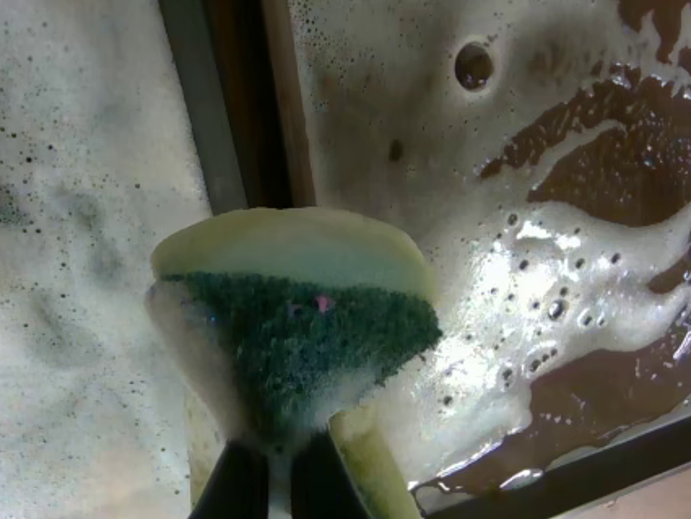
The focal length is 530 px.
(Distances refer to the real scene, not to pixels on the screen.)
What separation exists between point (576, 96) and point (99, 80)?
0.171 m

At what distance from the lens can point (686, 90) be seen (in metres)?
0.228

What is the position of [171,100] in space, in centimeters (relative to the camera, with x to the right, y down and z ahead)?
(-5.3, -4.8, 15.4)

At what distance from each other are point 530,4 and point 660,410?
213 millimetres

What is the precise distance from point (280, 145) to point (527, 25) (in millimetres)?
99

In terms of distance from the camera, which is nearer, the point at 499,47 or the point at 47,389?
the point at 47,389

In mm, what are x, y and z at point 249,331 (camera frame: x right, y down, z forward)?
(-17, 13, 93)

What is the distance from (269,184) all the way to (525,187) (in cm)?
10.4

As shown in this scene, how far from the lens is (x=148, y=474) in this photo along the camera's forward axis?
18.9 centimetres

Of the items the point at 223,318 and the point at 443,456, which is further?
the point at 443,456

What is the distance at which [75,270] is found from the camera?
158 millimetres

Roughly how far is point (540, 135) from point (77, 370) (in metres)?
0.188

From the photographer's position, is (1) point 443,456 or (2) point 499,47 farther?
(1) point 443,456

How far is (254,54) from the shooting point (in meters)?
0.159

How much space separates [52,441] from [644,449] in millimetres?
275

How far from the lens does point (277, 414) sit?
9.1cm

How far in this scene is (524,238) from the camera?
221 mm

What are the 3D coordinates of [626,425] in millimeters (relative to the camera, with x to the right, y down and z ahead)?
(139, 83, 280)

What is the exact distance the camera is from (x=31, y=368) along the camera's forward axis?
16.2 cm

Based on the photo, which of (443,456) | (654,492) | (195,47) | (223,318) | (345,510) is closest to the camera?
(345,510)

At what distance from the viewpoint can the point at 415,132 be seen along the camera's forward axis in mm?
189

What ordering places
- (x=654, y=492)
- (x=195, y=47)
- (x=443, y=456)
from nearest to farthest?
(x=195, y=47) < (x=443, y=456) < (x=654, y=492)

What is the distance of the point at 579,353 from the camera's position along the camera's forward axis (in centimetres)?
25.3
